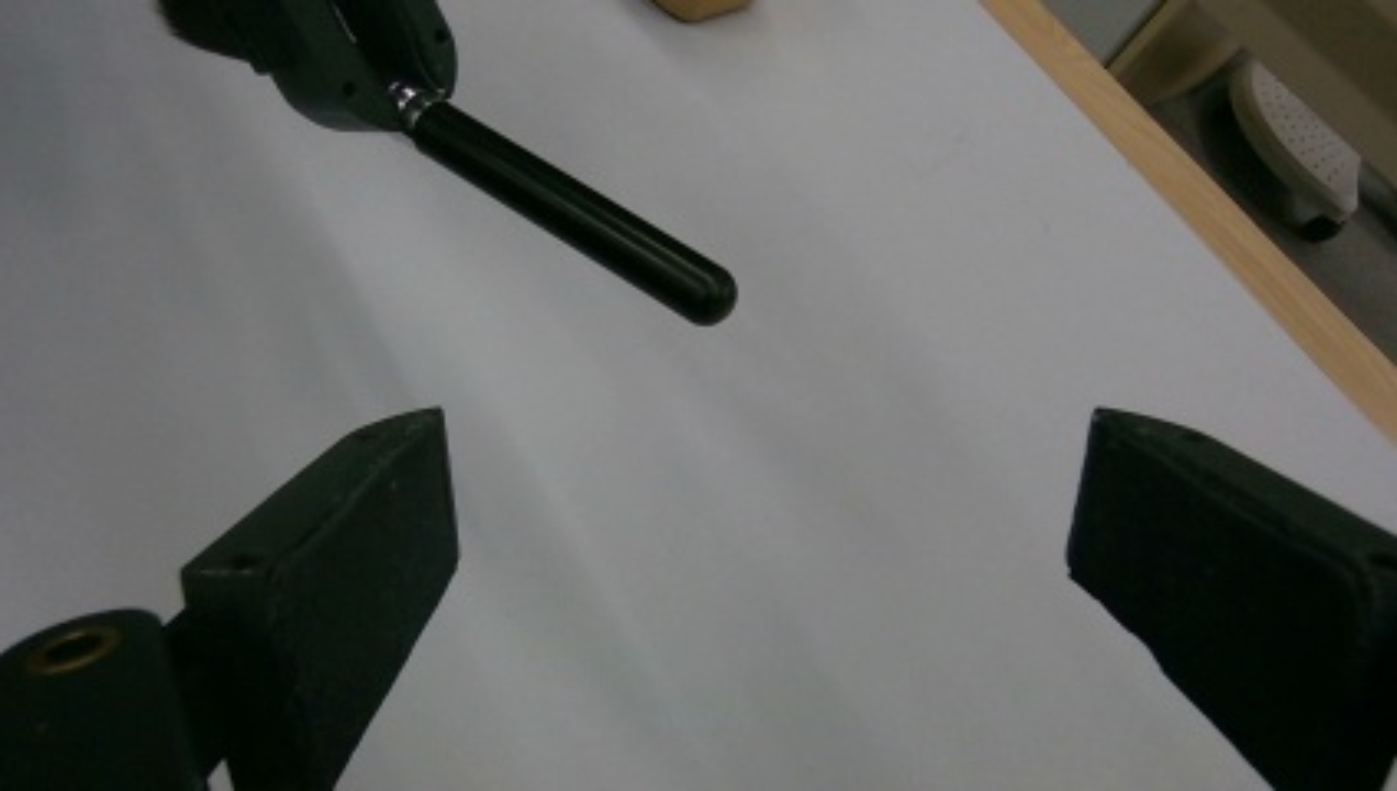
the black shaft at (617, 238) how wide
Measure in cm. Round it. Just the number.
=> 1
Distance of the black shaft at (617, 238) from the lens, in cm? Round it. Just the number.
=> 13
